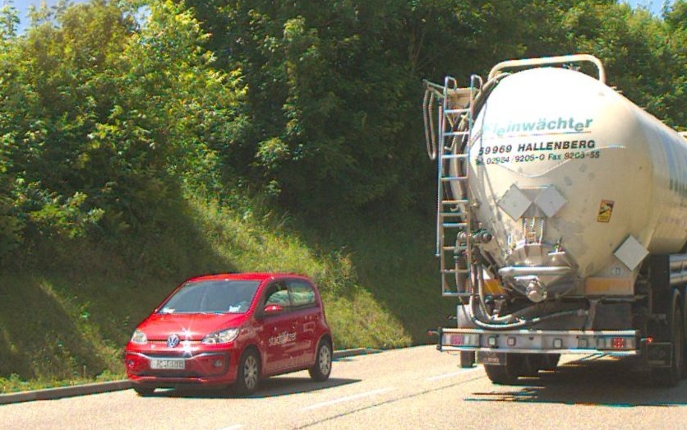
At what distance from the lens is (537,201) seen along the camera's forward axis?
49.1 feet

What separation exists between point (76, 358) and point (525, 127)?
7.58m

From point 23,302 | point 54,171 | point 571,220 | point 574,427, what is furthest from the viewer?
point 54,171

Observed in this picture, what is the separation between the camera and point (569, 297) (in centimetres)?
1553

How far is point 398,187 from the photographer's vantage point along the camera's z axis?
118 feet

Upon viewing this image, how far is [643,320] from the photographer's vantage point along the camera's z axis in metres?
15.2

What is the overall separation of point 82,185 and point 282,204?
10.4 metres

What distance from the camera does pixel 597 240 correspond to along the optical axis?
15.2 metres

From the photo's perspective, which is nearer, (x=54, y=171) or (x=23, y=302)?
(x=23, y=302)

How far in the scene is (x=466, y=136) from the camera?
50.8 ft

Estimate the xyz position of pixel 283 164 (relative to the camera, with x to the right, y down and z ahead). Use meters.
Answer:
(-1.48, -1.18, 32.63)

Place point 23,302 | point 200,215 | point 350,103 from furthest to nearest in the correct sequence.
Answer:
point 350,103 > point 200,215 > point 23,302

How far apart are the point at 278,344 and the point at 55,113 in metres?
7.49

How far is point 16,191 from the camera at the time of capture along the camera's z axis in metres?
19.3

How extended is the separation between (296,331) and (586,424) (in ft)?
17.2

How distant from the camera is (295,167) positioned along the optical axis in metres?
32.3

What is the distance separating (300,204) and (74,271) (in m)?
11.4

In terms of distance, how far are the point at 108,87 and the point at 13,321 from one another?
7566mm

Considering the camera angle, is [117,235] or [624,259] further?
[117,235]

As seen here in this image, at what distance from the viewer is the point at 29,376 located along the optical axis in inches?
696

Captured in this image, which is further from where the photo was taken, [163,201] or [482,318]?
[163,201]

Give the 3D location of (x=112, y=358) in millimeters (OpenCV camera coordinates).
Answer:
(-3460, 2045, 19770)

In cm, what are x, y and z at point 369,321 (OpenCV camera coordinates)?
(57, 223, 2899)
